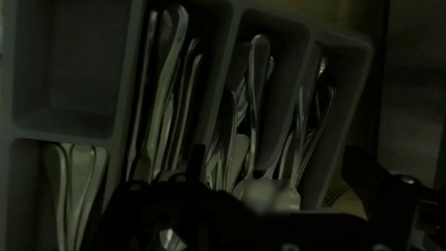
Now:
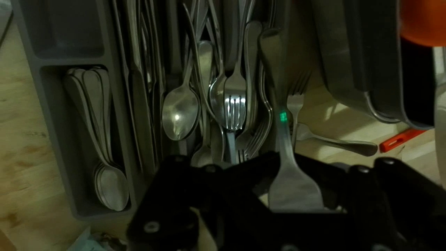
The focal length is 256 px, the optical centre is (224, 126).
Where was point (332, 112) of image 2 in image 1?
hidden
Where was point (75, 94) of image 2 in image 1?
[54, 168]
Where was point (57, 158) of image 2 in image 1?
out of view
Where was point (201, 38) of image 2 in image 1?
[237, 131]
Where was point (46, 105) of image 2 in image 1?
[6, 188]
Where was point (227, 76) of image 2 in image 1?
[255, 178]
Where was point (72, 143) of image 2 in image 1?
[28, 233]
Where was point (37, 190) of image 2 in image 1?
out of view
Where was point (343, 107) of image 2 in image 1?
hidden
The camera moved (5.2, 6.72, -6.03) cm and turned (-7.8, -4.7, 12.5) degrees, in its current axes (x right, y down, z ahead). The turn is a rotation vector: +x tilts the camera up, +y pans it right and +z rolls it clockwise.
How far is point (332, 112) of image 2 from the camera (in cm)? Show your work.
Same point in image 1: hidden, so can't triangulate
Depth by eye ≈ 38.5 cm
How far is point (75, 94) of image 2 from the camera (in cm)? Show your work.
Same point in image 1: (54, 168)
Lens distortion: small
Without the rotation = (54, 168) rotated by (7.8, 4.7, -12.5) degrees = (94, 163)
Parallax in y = 163 - 94 = 69 px
Pixels from centre = 163 - 126 = 37 px
Depth = (focal length * move down - pixels from centre * move ahead) / parallax = (256 * 6.72 - 37 * (-6.03)) / 69 = (1720.32 - (-223.11)) / 69 = 1943.43 / 69 = 28.2 cm
